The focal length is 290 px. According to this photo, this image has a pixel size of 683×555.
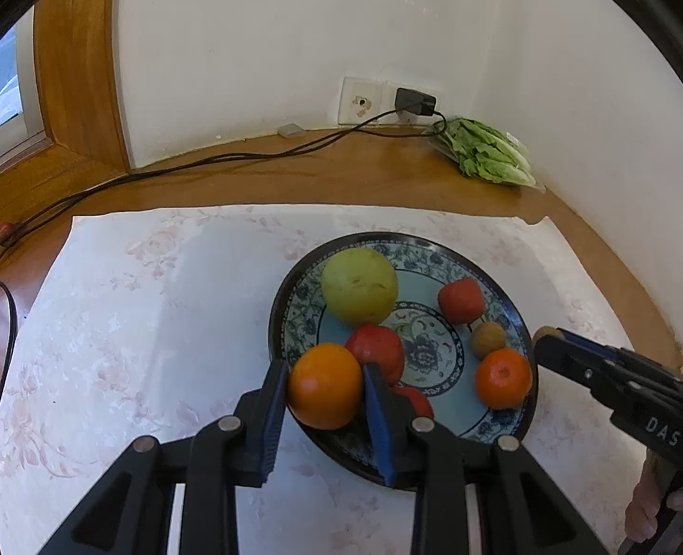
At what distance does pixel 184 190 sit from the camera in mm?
270

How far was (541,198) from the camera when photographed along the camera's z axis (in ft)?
1.520

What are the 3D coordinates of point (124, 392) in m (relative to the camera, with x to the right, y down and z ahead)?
(-0.120, 0.062, 0.117)

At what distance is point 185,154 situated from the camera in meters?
0.330

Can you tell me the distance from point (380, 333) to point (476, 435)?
8.3 cm

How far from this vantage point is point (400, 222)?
0.893 feet

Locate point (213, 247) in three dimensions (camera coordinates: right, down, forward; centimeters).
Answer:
(-9.8, -2.5, 20.8)

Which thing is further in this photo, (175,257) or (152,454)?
(175,257)

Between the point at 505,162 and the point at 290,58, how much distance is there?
0.380 meters

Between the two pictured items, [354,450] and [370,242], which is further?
[370,242]

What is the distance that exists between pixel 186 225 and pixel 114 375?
0.142 meters

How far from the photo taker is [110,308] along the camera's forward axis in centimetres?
15.0

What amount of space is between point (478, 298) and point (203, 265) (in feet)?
0.627

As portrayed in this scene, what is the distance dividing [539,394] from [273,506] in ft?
0.628

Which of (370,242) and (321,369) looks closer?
(321,369)

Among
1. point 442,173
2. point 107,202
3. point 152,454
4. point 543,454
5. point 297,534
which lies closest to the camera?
point 152,454

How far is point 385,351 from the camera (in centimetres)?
13.1

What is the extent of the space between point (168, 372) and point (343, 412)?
0.100 meters

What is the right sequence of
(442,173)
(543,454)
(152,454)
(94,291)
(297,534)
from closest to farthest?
(152,454), (297,534), (543,454), (94,291), (442,173)

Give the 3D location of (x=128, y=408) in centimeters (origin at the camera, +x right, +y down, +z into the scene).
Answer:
(-11.4, 6.9, 11.2)

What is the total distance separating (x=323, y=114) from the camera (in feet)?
1.393

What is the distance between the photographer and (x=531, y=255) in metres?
0.280

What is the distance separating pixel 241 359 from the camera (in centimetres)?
14.9
